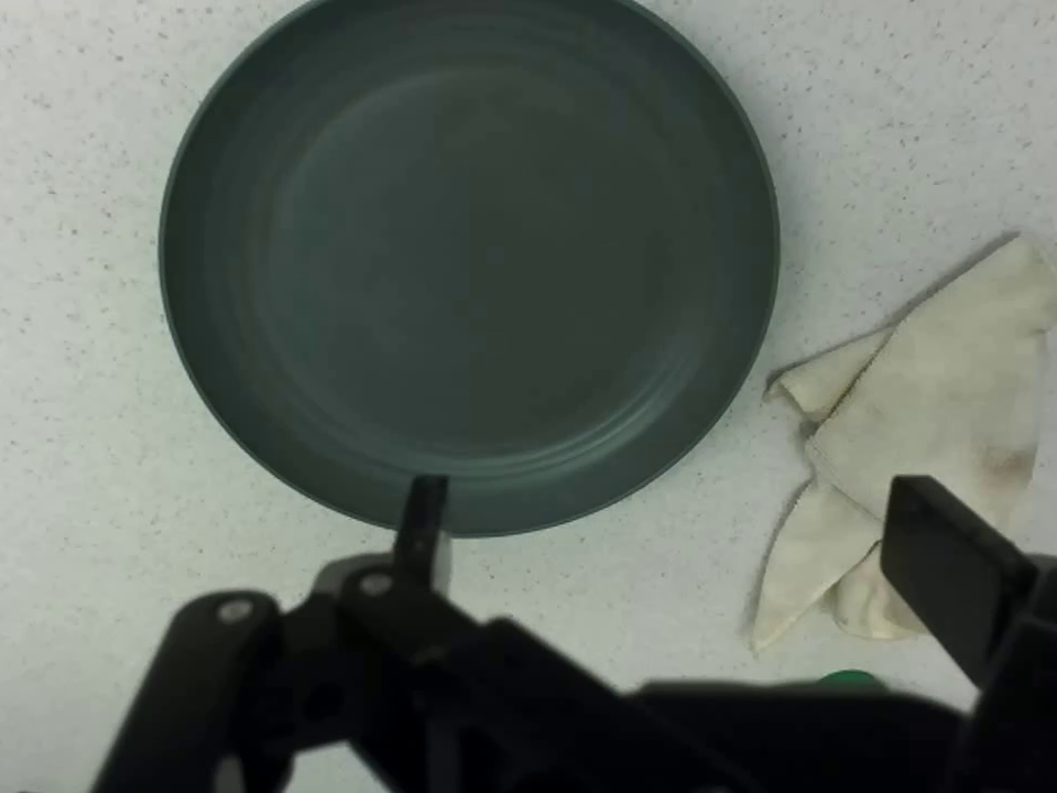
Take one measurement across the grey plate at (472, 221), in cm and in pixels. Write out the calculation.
Real size ~ 25.4 cm
Edges: (162, 267), (776, 267)
Apparent size = 776 - 162 = 614 px
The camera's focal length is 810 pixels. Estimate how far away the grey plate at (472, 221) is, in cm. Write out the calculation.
Distance from the camera = focal length * real size / apparent size = 810 * 25.4 / 614 = 33.5 cm
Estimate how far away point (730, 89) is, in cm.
30.3
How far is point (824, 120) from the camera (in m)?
0.336
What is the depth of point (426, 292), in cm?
36.0
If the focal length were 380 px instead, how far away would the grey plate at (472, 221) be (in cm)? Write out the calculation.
Distance from the camera = focal length * real size / apparent size = 380 * 25.4 / 614 = 15.7 cm
